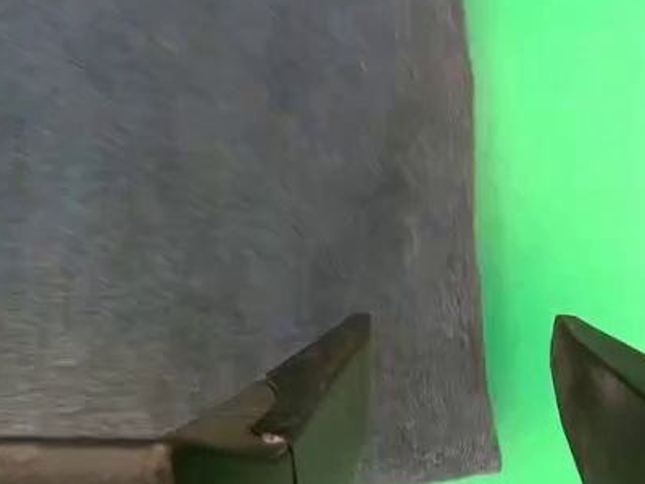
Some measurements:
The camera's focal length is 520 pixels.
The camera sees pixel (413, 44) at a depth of 14 cm.
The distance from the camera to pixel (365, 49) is 15 cm.
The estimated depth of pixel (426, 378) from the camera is 14 cm.
